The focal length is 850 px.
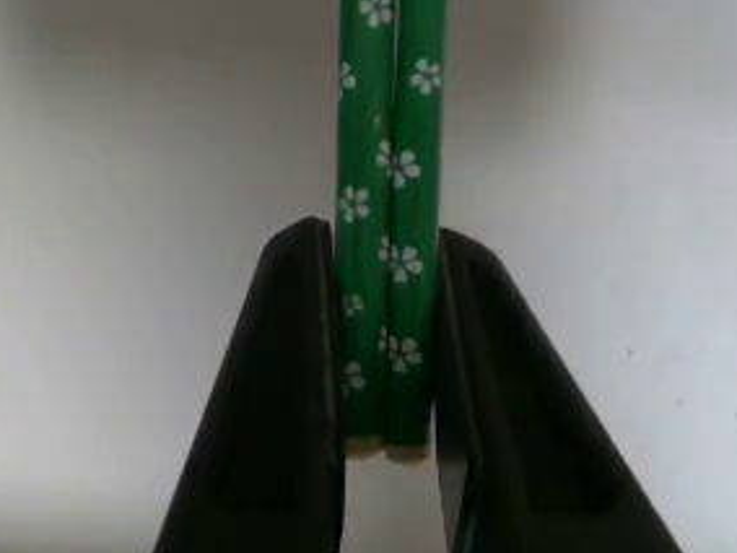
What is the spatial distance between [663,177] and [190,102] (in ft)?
0.326

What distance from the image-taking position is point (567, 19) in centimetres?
16.9

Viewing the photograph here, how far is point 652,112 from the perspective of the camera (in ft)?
0.580

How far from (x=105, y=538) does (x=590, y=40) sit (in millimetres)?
162

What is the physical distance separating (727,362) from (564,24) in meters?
0.084

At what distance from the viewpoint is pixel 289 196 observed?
0.179m

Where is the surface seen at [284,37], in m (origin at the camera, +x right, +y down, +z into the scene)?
(-0.017, -0.047, 0.168)

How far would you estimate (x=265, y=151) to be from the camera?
0.577ft

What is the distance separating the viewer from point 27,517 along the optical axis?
20.5cm

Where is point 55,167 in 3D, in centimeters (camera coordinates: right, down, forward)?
(-6.6, -2.3, 17.6)

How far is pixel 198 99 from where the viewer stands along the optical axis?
17.1 cm

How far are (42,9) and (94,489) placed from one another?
0.369 feet

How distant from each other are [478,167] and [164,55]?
0.068 metres

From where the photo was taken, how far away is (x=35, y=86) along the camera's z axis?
169mm

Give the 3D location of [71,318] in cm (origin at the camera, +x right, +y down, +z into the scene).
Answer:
(-6.7, 1.0, 18.8)

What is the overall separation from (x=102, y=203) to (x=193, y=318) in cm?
3.2

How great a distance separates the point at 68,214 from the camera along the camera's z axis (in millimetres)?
180

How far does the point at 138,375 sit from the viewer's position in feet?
0.633
